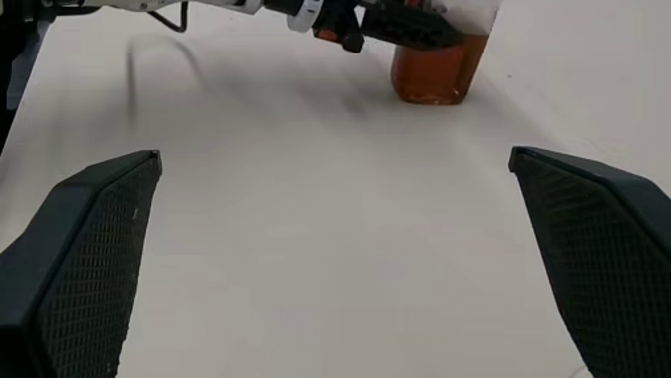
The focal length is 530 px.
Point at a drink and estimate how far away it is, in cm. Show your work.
Pixel: (428, 77)
Edge pixels: (391, 69), (476, 69)
Size in the image = 476 − 391 = 85 px
True size ≈ 6.2 cm
Depth = focal length × true size / size in the image = 530 × 6.2 / 85 = 38.7 cm
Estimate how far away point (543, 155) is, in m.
0.095
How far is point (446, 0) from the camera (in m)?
0.353
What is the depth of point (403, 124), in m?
0.368
